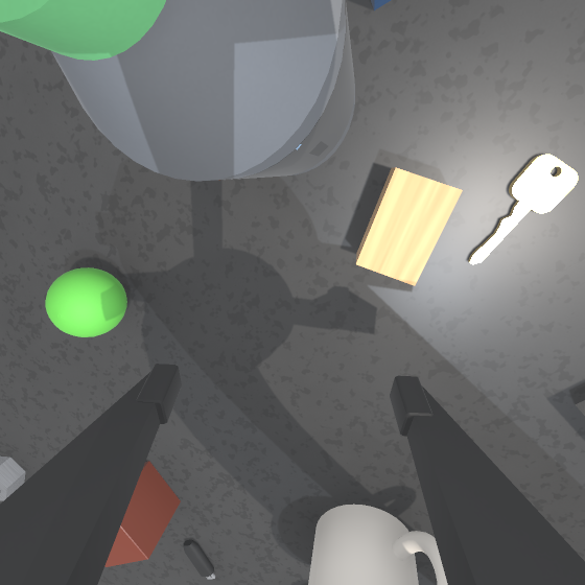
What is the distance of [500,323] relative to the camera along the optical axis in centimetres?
16.8

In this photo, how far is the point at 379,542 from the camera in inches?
8.09

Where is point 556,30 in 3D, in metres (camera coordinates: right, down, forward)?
(0.101, -0.100, 0.127)

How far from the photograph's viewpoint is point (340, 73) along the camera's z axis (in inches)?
3.09

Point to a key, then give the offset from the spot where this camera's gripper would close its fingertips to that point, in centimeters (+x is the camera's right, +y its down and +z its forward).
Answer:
(531, 196), offset (10.5, -7.1, 3.2)

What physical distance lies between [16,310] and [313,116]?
258 mm

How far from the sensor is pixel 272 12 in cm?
5.3

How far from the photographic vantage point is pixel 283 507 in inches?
9.62

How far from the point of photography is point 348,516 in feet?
0.730

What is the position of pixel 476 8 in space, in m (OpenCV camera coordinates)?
(0.072, -0.110, 0.129)

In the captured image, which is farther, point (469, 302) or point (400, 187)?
point (469, 302)

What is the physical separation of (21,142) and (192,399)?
183 millimetres

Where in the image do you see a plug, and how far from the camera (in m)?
(199, 559), 0.275 m

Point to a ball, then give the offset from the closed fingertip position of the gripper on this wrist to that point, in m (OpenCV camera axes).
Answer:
(86, 302), offset (-0.106, -0.024, 0.062)

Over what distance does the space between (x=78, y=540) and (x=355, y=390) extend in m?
0.155

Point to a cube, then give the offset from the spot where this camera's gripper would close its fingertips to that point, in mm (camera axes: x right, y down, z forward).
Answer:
[144, 518], offset (-102, 130, 124)

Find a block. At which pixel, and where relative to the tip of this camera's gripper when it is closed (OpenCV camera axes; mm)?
(405, 225), offset (49, -58, 27)

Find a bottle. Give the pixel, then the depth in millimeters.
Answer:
[204, 78], 54 millimeters

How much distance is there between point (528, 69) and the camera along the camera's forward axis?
132 mm

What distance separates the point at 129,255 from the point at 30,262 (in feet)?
0.242

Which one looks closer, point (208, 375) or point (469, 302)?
point (469, 302)

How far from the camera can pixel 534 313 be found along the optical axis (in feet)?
0.535

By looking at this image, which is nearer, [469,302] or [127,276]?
[469,302]
